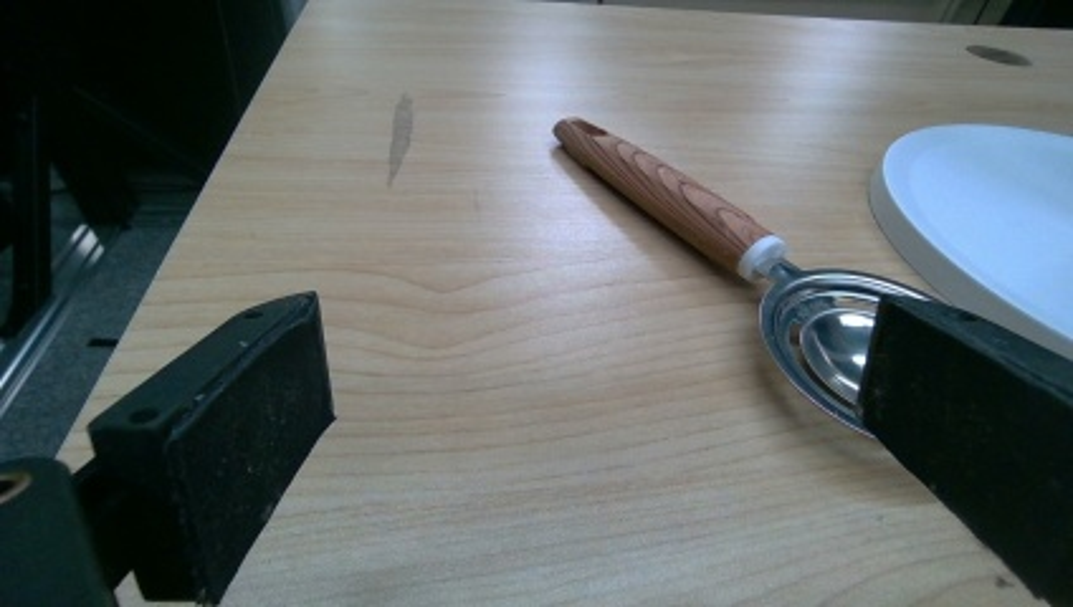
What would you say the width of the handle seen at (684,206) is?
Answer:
0.020 meters
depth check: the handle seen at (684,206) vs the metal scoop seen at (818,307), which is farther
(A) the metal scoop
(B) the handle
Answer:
(B)
